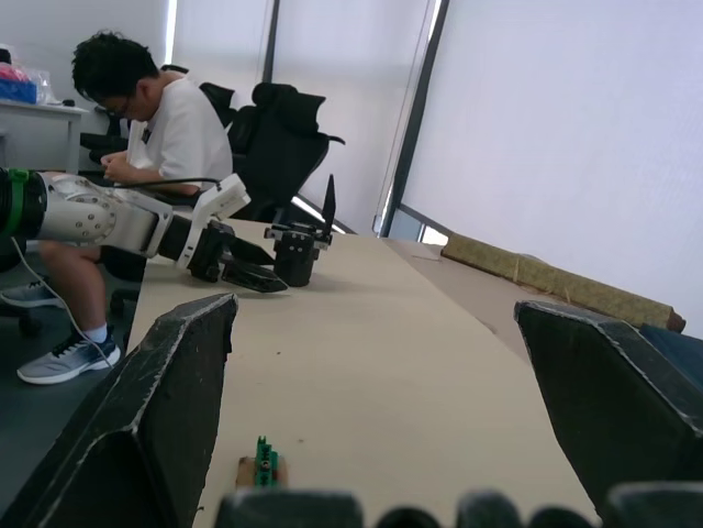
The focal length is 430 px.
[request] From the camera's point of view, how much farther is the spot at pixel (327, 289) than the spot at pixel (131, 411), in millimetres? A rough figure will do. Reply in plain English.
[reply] From the viewpoint, the spot at pixel (327, 289) is farther than the spot at pixel (131, 411) by approximately 478 millimeters.
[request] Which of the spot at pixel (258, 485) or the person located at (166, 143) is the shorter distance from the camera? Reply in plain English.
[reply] Looking at the spot at pixel (258, 485) and the person located at (166, 143), what sits nearer the lens is the spot at pixel (258, 485).
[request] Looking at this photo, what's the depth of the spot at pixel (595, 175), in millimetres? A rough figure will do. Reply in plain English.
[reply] Relative to the camera, the spot at pixel (595, 175) sits at a depth of 981 millimeters.
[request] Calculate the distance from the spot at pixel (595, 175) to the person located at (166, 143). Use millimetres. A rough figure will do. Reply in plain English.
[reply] The real-world distance between the spot at pixel (595, 175) and the person located at (166, 143) is approximately 1152 millimeters.
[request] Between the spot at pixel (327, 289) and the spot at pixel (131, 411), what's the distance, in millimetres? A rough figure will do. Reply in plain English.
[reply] distance from the spot at pixel (327, 289) to the spot at pixel (131, 411) is roughly 478 millimeters
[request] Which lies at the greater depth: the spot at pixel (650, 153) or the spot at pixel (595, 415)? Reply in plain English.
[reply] Of the spot at pixel (650, 153) and the spot at pixel (595, 415), the camera is farther from the spot at pixel (650, 153).
